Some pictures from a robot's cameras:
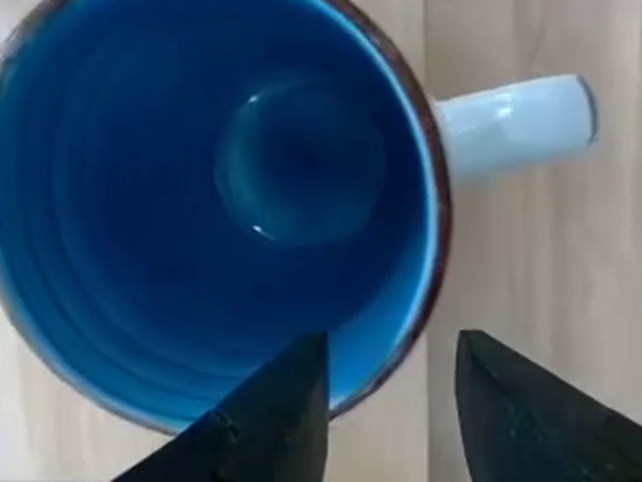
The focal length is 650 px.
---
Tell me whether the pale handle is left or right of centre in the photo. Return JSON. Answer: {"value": "right"}
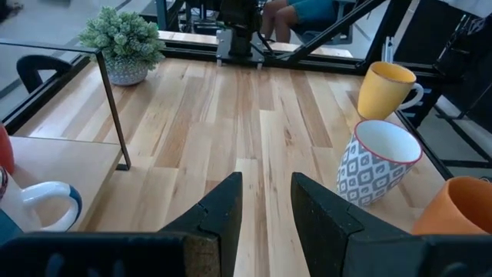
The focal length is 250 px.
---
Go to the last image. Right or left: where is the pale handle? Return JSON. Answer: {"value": "left"}
